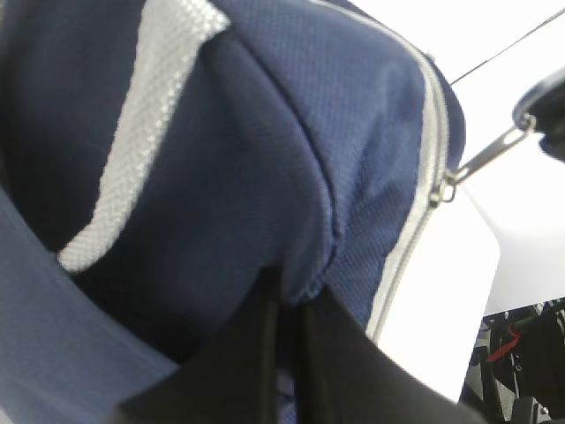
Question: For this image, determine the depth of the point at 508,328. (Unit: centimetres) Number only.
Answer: 131.4

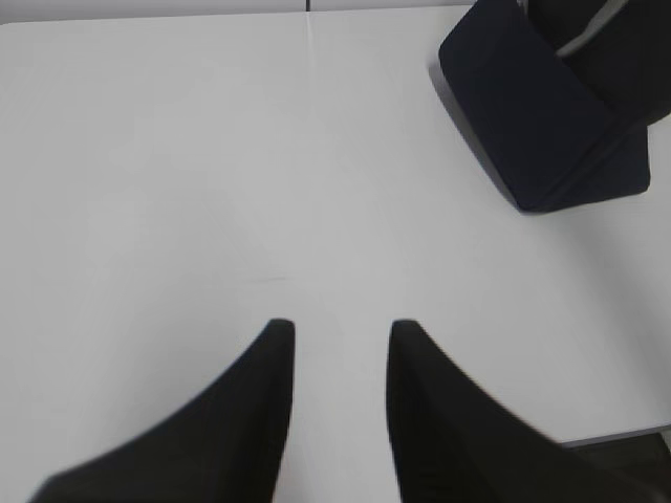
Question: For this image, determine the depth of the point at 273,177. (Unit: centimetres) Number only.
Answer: 49.7

